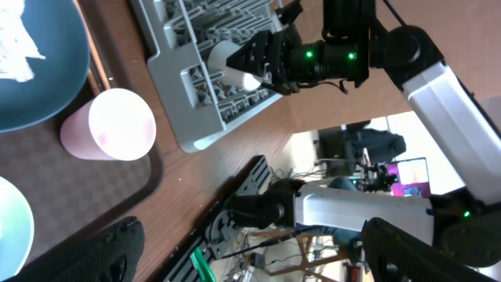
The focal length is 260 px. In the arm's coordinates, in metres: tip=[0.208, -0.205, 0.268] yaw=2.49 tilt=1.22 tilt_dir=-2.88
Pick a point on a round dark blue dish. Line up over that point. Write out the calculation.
Round dark blue dish: at (34, 99)
Spot straight below the gripper: left of the picture
Error right in the picture ≈ -0.010 m, ignoring height (the point only appears right of the landing spot because of the viewpoint)
Error up in the picture ≈ 0.127 m
Picture right, in the arm's axes = (cos(yaw), sin(yaw)) = (cos(2.49), sin(2.49)) = (-0.795, 0.606)
Picture up, in the arm's axes = (-sin(yaw), cos(yaw)) = (-0.606, -0.795)
Move = error right × picture right + error up × picture up = -0.010 × (-0.795, 0.606) + 0.127 × (-0.606, -0.795) = (-0.069, -0.107) m
New position = tip + move = (0.208, -0.205) + (-0.069, -0.107) = (0.139, -0.312) m
Distance to move = √((-0.069)² + (-0.107)²) = 0.127 m
Lined up before moving (within 0.02 m)? 0.127 ≥ 0.02, so no
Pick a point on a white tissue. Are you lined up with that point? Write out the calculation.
White tissue: at (18, 47)
Spot straight below the gripper: left of the picture
Error right in the picture ≈ -0.035 m, ignoring height (the point only appears right of the landing spot because of the viewpoint)
Error up in the picture ≈ 0.172 m
Picture right, in the arm's axes = (cos(yaw), sin(yaw)) = (cos(2.49), sin(2.49)) = (-0.795, 0.606)
Picture up, in the arm's axes = (-sin(yaw), cos(yaw)) = (-0.606, -0.795)
Move = error right × picture right + error up × picture up = -0.035 × (-0.795, 0.606) + 0.172 × (-0.606, -0.795) = (-0.076, -0.158) m
New position = tip + move = (0.208, -0.205) + (-0.076, -0.158) = (0.132, -0.363) m
Distance to move = √((-0.076)² + (-0.158)²) = 0.175 m
Lined up (within 0.02 m)? 0.175 ≥ 0.02, so no
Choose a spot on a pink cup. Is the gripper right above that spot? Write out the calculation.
Pink cup: at (108, 130)
Spot straight below the gripper: left of the picture
Error right in the picture ≈ 0.041 m
Error up in the picture ≈ 0.101 m
Picture right, in the arm's axes = (cos(yaw), sin(yaw)) = (cos(2.49), sin(2.49)) = (-0.795, 0.606)
Picture up, in the arm's axes = (-sin(yaw), cos(yaw)) = (-0.606, -0.795)
Move = error right × picture right + error up × picture up = 0.041 × (-0.795, 0.606) + 0.101 × (-0.606, -0.795) = (-0.094, -0.055) m
New position = tip + move = (0.208, -0.205) + (-0.094, -0.055) = (0.114, -0.260) m
Distance to move = √((-0.094)² + (-0.055)²) = 0.109 m
Lined up (within 0.02 m)? 0.109 ≥ 0.02, so no
